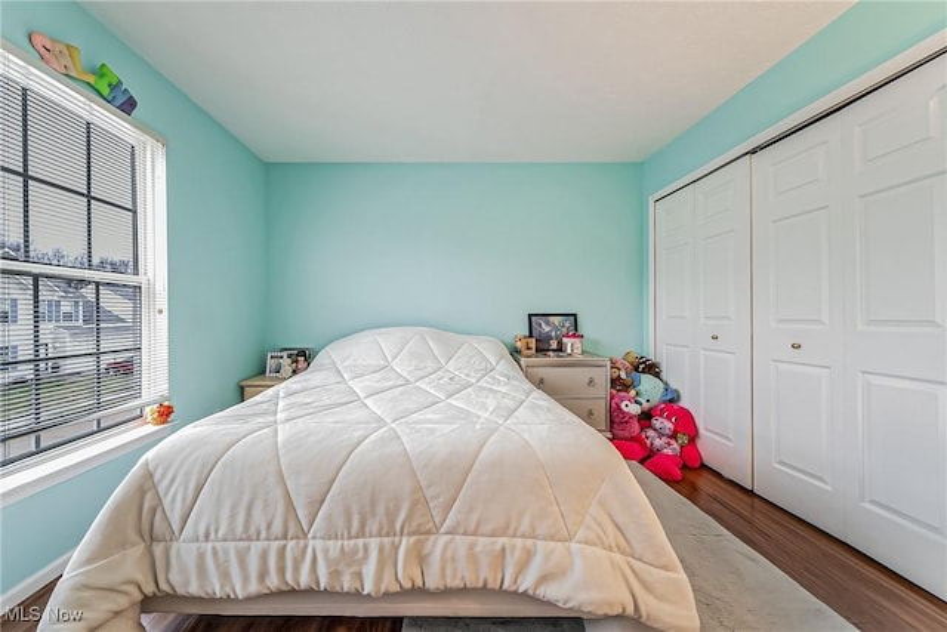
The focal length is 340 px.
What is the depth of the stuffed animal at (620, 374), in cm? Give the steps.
Edge pixels: (620, 358), (620, 391)
Real span: about 27.4 cm
Span in the image = 391 - 358 = 33 px
Depth = focal length * real span / span in the image = 340 * 27.4 / 33 = 282.3 cm
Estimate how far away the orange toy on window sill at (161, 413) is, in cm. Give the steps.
Edge pixels: (145, 413), (174, 413)
Real span: about 15.1 cm
Span in the image = 174 - 145 = 29 px
Depth = focal length * real span / span in the image = 340 * 15.1 / 29 = 177.0 cm
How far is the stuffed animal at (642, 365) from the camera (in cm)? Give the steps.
Edge pixels: (623, 357), (662, 372)
Real span: about 35.5 cm
Span in the image = sqrt((662 - 623)^2 + (372 - 357)^2) = 42 px
Depth = focal length * real span / span in the image = 340 * 35.5 / 42 = 287.4 cm
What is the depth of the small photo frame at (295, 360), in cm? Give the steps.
Edge pixels: (281, 362), (310, 362)
Real span: about 24.5 cm
Span in the image = 310 - 281 = 29 px
Depth = focal length * real span / span in the image = 340 * 24.5 / 29 = 287.2 cm
